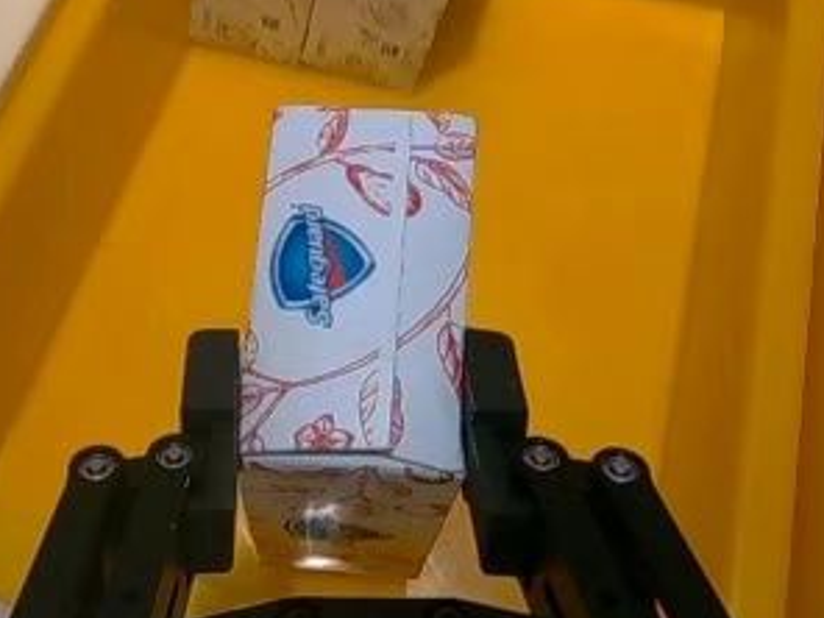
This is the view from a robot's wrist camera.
Please report the distance between the lens and the small yellow tray. No need to be exact.
12 in
Check the length of the small cream carton. No need to be exact.
3 in
how wide is the small cream carton, more than 0.56 in? (Y/N)
Y
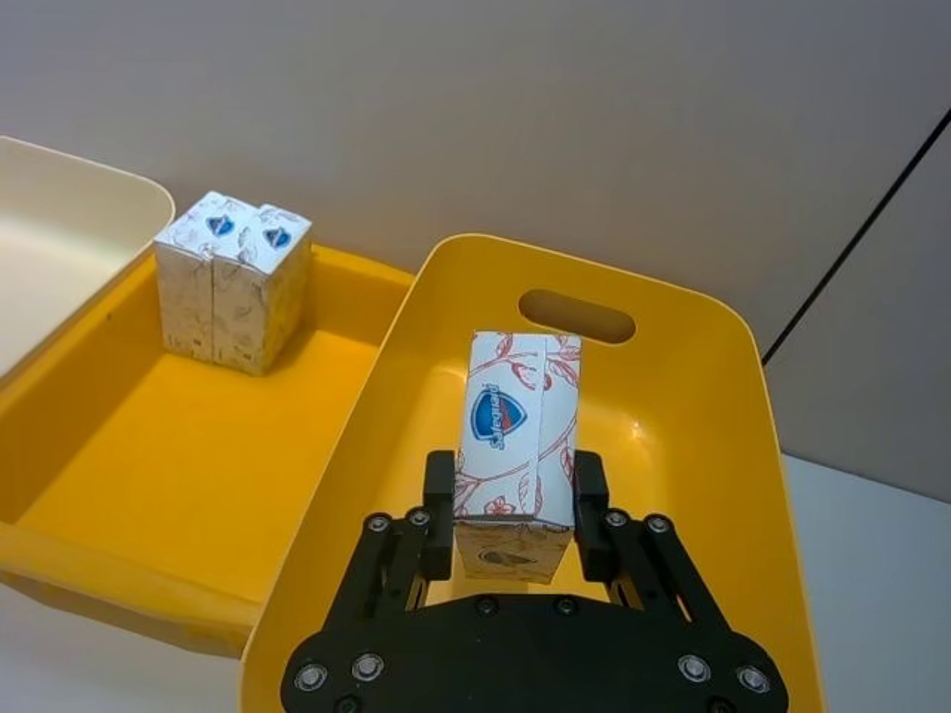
Please report the distance between the lens and the blue shield badge. No need to be exact.
6 in
how wide is the blue shield badge, more than 1 in? (Y/N)
N
